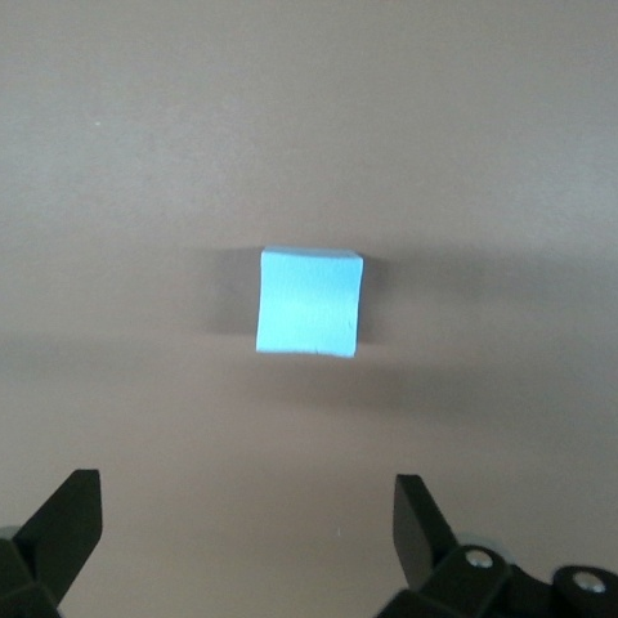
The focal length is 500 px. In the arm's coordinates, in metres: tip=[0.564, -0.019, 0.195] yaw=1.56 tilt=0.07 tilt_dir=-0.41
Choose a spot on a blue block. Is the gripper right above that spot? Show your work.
Blue block: at (310, 286)
Going straight down, the gripper lands at: (273, 357)
Gap right in the picture ≈ 0.025 m
Gap up in the picture ≈ 0.058 m
Picture right, in the arm's axes = (cos(yaw), sin(yaw)) = (cos(1.56), sin(1.56)) = (0.011, 1.000)
Picture up, in the arm's axes = (-sin(yaw), cos(yaw)) = (-1.000, 0.011)
Move = gap right × picture right + gap up × picture up = 0.025 × (0.011, 1.000) + 0.058 × (-1.000, 0.011) = (-0.058, 0.026) m
Target = tip + move = (0.564, -0.019) + (-0.058, 0.026) = (0.506, 0.007) m
Distance to move = √((-0.058)² + 0.026²) = 0.064 m
Lined up (within 0.02 m)? 0.064 ≥ 0.02, so no
